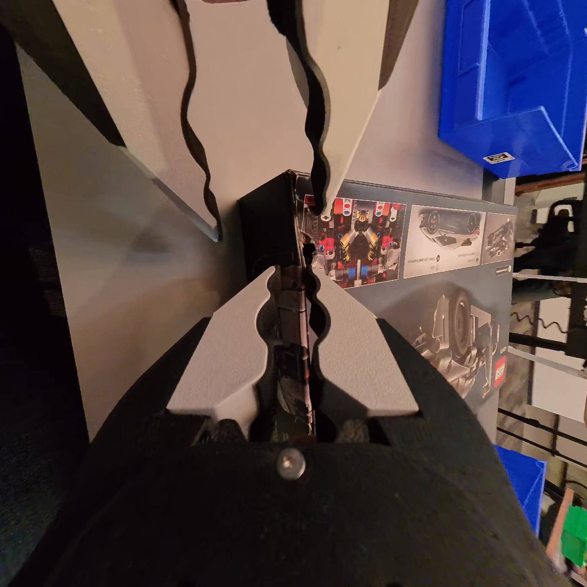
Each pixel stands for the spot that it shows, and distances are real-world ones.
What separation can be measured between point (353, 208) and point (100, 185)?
149mm

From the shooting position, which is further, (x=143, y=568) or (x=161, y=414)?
(x=161, y=414)

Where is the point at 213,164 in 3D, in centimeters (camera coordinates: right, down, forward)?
(-5.6, -9.0, 17.2)

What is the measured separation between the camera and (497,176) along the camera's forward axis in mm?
474

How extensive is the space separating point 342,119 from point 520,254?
9.310 ft

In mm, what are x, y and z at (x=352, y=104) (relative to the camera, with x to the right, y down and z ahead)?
(21, -67, 88)

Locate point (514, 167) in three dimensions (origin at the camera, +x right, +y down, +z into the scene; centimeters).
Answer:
(37.6, -21.6, 42.0)

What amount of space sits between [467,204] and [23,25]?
0.309 metres

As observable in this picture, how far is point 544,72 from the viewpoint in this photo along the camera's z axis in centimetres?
42.9

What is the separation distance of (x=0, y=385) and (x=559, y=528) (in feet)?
9.212

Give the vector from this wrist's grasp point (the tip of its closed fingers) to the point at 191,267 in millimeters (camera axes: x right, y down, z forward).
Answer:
(-71, -3, 17)

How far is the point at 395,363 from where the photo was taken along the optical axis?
76mm

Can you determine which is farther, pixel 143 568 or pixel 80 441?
pixel 80 441

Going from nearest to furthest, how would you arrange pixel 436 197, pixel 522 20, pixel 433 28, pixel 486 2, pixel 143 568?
pixel 143 568
pixel 436 197
pixel 486 2
pixel 433 28
pixel 522 20

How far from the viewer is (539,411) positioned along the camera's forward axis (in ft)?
12.656

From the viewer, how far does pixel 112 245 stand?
14.4 centimetres

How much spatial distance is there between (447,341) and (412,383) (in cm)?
23.0

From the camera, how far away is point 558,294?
5.834ft

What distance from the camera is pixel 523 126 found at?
287mm

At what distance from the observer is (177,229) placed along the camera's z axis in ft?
0.533

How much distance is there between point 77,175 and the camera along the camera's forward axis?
0.132 meters

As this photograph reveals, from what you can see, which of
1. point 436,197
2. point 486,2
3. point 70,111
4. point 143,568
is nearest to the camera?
point 143,568

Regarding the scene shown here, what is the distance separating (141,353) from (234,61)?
20.9 centimetres

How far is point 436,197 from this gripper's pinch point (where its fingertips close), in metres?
0.156

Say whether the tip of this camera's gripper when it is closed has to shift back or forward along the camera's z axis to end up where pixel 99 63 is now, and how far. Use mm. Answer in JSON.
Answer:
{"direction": "back", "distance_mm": 91}

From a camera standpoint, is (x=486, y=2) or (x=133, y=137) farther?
(x=486, y=2)

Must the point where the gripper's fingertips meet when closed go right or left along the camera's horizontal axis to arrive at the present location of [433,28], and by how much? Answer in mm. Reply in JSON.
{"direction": "right", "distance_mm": 175}
